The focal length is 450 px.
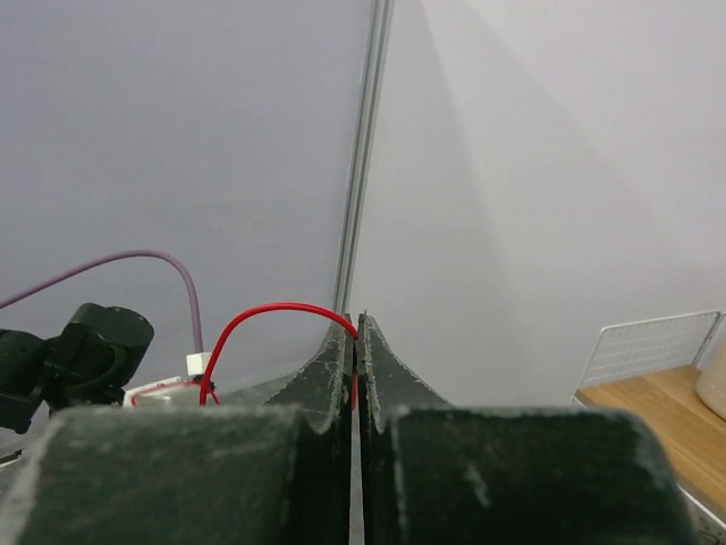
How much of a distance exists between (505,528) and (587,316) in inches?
27.35

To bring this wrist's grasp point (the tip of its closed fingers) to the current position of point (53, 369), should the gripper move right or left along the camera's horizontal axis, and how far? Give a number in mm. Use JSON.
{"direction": "left", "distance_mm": 270}

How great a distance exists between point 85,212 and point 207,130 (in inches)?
9.49

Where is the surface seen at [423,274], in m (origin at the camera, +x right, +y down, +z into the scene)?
(0.127, 0.002, 0.900)

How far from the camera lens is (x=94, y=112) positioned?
2.180 ft

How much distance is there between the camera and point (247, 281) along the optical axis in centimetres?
95.3

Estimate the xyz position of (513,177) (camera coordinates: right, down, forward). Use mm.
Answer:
(245, -154, 712)

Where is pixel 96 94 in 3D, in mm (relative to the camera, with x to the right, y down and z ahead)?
(-396, -267, 657)

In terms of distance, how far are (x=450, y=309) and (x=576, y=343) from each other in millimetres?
246

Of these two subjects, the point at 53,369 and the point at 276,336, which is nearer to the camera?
the point at 53,369

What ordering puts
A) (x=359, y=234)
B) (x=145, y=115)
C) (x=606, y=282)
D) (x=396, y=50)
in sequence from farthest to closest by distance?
(x=359, y=234), (x=396, y=50), (x=145, y=115), (x=606, y=282)

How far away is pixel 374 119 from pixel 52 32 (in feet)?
1.877

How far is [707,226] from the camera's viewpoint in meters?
0.514

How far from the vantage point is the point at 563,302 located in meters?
0.670

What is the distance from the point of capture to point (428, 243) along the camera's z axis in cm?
88.1

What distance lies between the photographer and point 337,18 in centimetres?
82.5

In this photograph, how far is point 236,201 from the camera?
860 millimetres

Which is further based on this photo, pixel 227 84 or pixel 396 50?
pixel 396 50

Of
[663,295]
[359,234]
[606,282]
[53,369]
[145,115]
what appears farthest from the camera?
[359,234]

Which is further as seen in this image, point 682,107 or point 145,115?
point 145,115

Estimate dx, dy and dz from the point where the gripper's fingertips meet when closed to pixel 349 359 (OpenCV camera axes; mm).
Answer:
(0, 3, -41)

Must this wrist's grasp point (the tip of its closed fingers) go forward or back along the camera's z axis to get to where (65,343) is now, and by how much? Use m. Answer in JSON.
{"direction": "forward", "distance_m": 0.236}

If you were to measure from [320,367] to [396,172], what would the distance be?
2.826 ft

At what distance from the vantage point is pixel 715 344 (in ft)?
1.578

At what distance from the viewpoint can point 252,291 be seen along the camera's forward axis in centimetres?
97.0

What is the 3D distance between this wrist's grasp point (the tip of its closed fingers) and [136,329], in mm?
338

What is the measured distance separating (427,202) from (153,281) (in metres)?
0.541
